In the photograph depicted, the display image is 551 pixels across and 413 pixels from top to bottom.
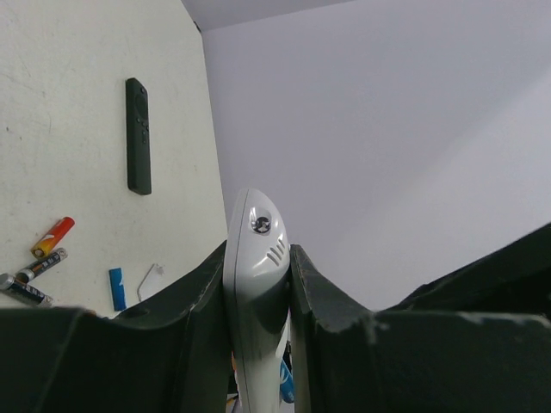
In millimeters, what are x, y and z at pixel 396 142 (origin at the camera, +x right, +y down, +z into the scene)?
(301, -167, 828)

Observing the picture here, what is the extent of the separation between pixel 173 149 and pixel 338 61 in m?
0.523

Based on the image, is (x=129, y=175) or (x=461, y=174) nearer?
(x=129, y=175)

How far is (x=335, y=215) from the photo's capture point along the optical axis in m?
0.839

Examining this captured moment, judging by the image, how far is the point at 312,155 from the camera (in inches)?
33.58

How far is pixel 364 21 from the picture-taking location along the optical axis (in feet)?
2.792

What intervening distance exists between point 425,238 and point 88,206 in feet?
2.408

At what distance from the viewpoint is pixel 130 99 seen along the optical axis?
0.422m

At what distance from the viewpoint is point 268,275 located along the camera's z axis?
103 millimetres

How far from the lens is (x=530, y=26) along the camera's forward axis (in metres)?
0.798

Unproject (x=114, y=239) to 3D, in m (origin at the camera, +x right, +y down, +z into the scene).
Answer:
(-0.168, 0.031, 0.357)

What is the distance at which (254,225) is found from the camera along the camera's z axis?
0.366ft

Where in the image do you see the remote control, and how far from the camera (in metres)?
(139, 138), 0.417 metres

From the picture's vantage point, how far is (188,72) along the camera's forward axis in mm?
705

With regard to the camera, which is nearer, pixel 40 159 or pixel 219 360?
pixel 219 360

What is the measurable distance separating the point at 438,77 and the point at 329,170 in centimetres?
35.1

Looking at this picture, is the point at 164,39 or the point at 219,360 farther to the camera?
the point at 164,39

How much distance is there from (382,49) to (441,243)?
50.0 centimetres
